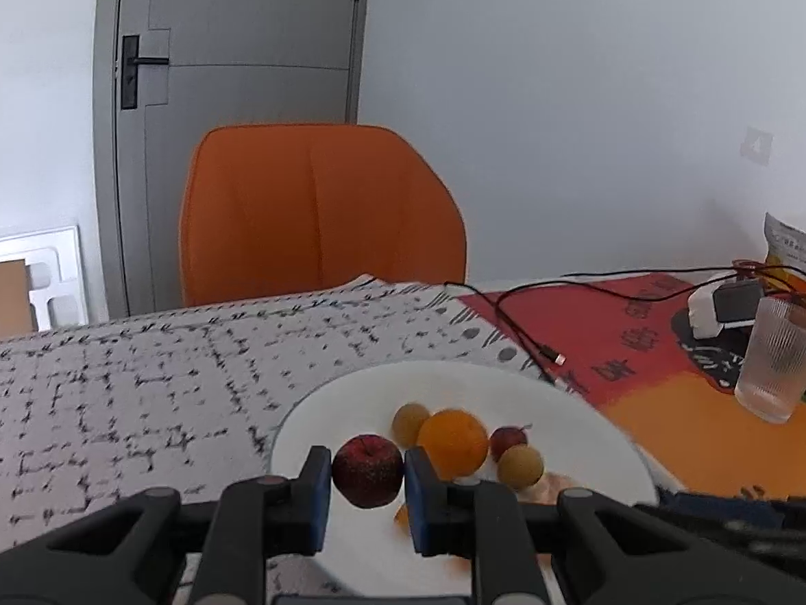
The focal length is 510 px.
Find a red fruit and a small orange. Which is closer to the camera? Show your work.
Red fruit: pixel (369, 462), depth ≈ 13.6 cm
Small orange: pixel (453, 437), depth ≈ 27.2 cm
Compare the depths: 13.6 < 27.2
Closer: red fruit
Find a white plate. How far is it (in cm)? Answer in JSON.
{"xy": [369, 555], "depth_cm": 22.9}
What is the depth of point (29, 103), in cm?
115.0
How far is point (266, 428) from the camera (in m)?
0.318
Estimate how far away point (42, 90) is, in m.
1.152
